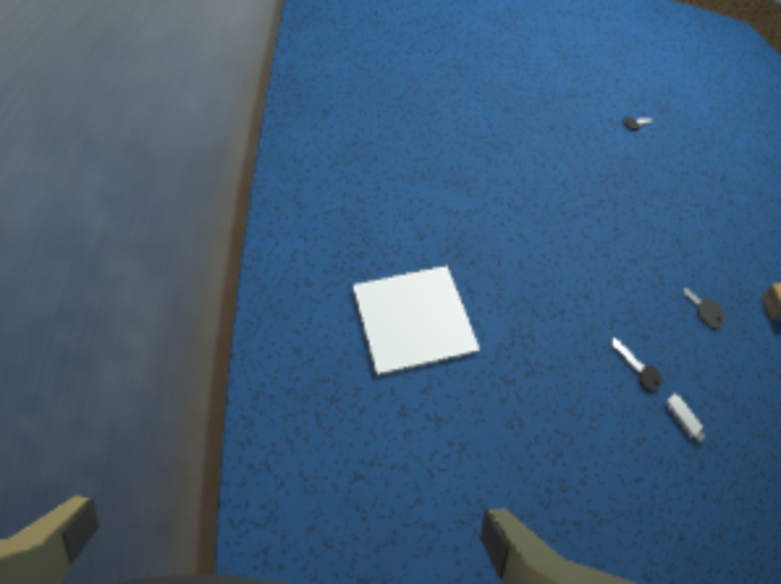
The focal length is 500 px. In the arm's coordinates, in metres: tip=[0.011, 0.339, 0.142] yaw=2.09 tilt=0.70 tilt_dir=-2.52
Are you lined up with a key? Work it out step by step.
Key: pixel (646, 373)
Where the gripper would land, going straight down: (335, 561)
Error right in the picture ≈ 0.232 m
Error up in the picture ≈ 0.116 m
Picture right, in the arm's axes = (cos(yaw), sin(yaw)) = (cos(2.09), sin(2.09)) = (-0.496, 0.868)
Picture up, in the arm's axes = (-sin(yaw), cos(yaw)) = (-0.868, -0.496)
Move = error right × picture right + error up × picture up = 0.232 × (-0.496, 0.868) + 0.116 × (-0.868, -0.496) = (-0.216, 0.144) m
Goal = tip + move = (0.011, 0.339) + (-0.216, 0.144) = (-0.205, 0.483) m
Distance to move = √((-0.216)² + 0.144²) = 0.260 m
Lined up (within 0.02 m)? 0.260 ≥ 0.02, so no
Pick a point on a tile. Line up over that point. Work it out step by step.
Tile: pixel (415, 320)
Where the gripper would land, going straight down: (335, 561)
Error right in the picture ≈ 0.057 m
Error up in the picture ≈ 0.166 m
Picture right, in the arm's axes = (cos(yaw), sin(yaw)) = (cos(2.09), sin(2.09)) = (-0.496, 0.868)
Picture up, in the arm's axes = (-sin(yaw), cos(yaw)) = (-0.868, -0.496)
Move = error right × picture right + error up × picture up = 0.057 × (-0.496, 0.868) + 0.166 × (-0.868, -0.496) = (-0.172, -0.033) m
Goal = tip + move = (0.011, 0.339) + (-0.172, -0.033) = (-0.161, 0.306) m
Distance to move = √((-0.172)² + (-0.033)²) = 0.175 m
Already lined up (within 0.02 m)? 0.175 ≥ 0.02, so no
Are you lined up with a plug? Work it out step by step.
Plug: pixel (685, 417)
Where the gripper would land, going straight down: (335, 561)
Error right in the picture ≈ 0.257 m
Error up in the picture ≈ 0.078 m
Picture right, in the arm's axes = (cos(yaw), sin(yaw)) = (cos(2.09), sin(2.09)) = (-0.496, 0.868)
Picture up, in the arm's axes = (-sin(yaw), cos(yaw)) = (-0.868, -0.496)
Move = error right × picture right + error up × picture up = 0.257 × (-0.496, 0.868) + 0.078 × (-0.868, -0.496) = (-0.195, 0.184) m
Goal = tip + move = (0.011, 0.339) + (-0.195, 0.184) = (-0.184, 0.523) m
Distance to move = √((-0.195)² + 0.184²) = 0.268 m
Lined up (within 0.02 m)? 0.268 ≥ 0.02, so no
